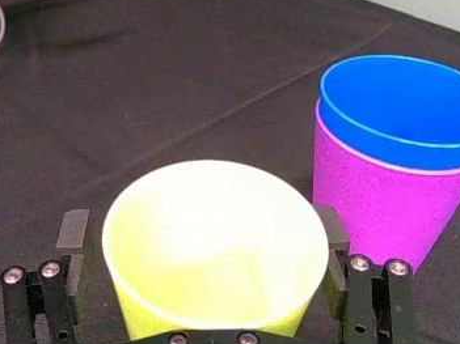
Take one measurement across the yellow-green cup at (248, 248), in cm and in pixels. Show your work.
Actual size ≈ 6.8 cm
Opposite edges: (103, 252), (328, 246)
Size in the image = sqrt((328 - 103)^2 + (252 - 246)^2) = 225 px
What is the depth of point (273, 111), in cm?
34.7
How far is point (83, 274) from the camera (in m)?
0.161
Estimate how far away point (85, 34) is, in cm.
44.7
